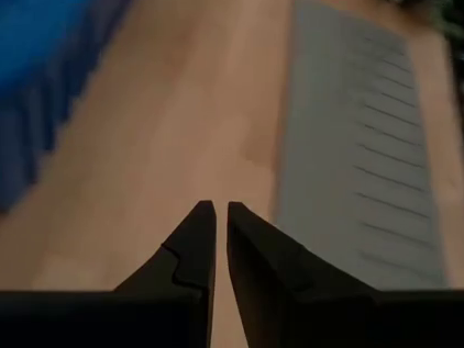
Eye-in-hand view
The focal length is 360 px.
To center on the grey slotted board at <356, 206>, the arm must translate right.
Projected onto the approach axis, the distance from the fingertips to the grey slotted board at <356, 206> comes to twenty-six centimetres.
